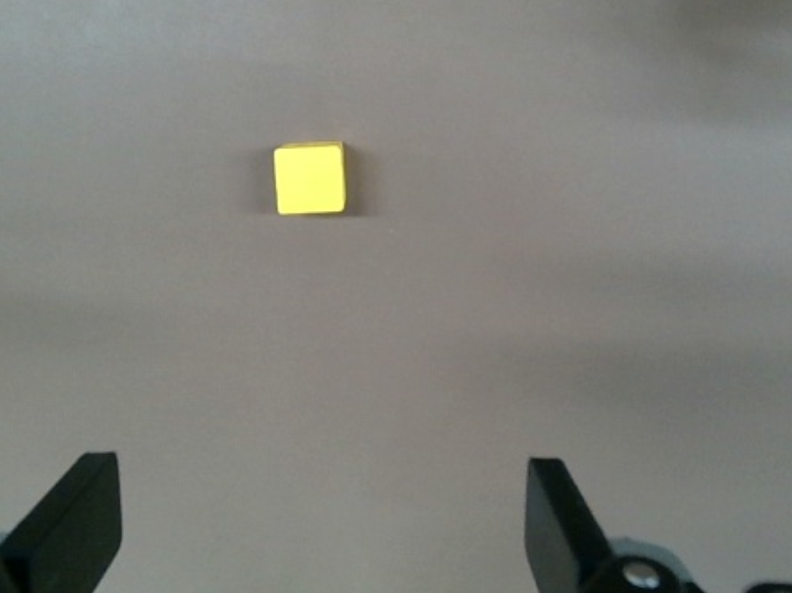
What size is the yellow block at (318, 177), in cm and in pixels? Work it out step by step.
Physical size ~ 5.2 cm
Opposite edges: (275, 180), (344, 176)
Size in the image = sqrt((344 - 275)**2 + (180 - 176)**2) = 69 px
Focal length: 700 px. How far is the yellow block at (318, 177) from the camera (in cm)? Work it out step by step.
Distance = focal length * physical size / size in the image = 700 * 5.2 / 69 = 52.8 cm
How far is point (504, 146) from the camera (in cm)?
55.3
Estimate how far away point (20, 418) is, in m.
0.614
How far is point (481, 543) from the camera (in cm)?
62.0
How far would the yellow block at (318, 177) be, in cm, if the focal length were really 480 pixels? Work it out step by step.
Distance = focal length * physical size / size in the image = 480 * 5.2 / 69 = 36.2 cm
